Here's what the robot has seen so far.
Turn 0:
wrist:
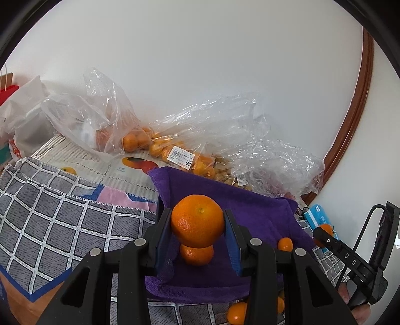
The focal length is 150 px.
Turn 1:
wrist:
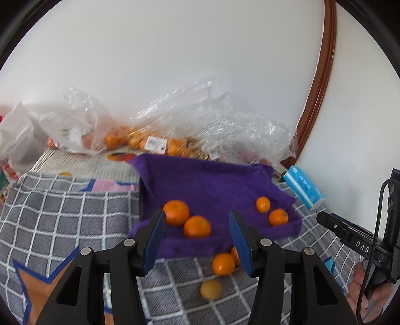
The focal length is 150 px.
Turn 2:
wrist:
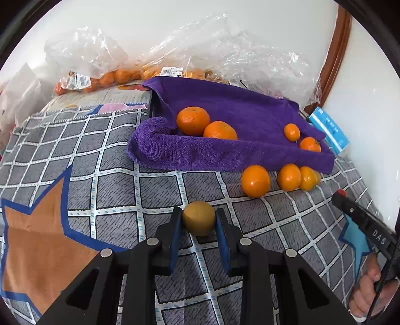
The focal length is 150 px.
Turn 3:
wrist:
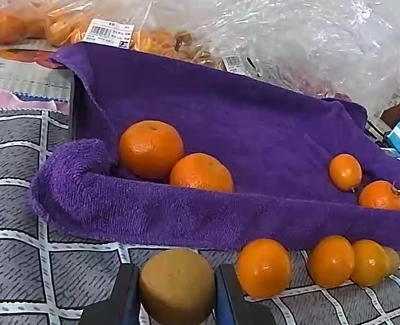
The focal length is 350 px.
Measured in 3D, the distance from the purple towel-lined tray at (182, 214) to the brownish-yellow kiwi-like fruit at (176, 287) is 3.2 inches.
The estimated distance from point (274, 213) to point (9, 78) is 10.0 inches.
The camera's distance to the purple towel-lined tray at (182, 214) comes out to 7.2 inches.
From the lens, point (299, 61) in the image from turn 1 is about 16.3 inches away.
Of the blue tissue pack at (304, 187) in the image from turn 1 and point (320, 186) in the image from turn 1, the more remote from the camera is point (320, 186) in the image from turn 1.
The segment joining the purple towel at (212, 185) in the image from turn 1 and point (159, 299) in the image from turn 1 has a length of 10.2 inches.
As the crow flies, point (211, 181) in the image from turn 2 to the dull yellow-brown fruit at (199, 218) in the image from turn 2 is 2.2 inches.
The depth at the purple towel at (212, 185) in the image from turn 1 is 13.6 inches.
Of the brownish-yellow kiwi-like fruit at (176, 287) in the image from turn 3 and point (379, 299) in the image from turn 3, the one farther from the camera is point (379, 299) in the image from turn 3.
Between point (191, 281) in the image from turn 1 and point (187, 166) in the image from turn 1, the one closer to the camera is point (191, 281) in the image from turn 1.
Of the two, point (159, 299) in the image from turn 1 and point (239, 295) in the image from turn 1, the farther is point (239, 295) in the image from turn 1.
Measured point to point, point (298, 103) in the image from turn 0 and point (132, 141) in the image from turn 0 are 20.2 inches apart.
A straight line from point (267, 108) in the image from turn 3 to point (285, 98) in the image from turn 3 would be 1.1 inches long.
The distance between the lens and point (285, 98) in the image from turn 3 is 16.1 inches.
